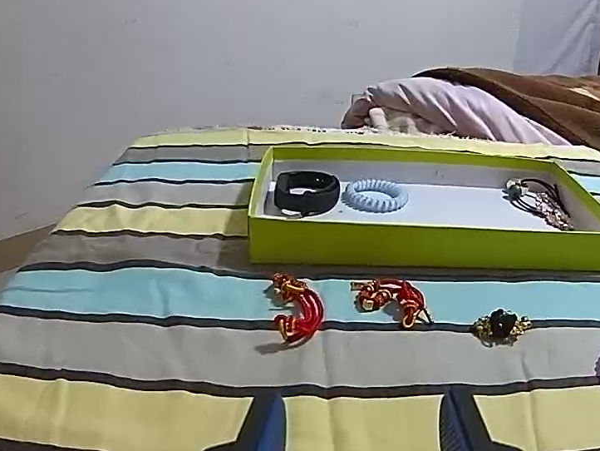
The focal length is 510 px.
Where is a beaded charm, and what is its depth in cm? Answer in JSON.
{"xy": [543, 203], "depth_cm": 44.6}
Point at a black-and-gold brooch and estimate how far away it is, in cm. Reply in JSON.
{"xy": [501, 325], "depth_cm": 29.2}
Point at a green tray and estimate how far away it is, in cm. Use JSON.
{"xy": [435, 250], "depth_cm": 34.4}
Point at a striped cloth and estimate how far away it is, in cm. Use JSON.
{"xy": [102, 407], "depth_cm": 22.4}
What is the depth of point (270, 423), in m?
0.11
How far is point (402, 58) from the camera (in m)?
1.63
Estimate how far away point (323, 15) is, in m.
1.39
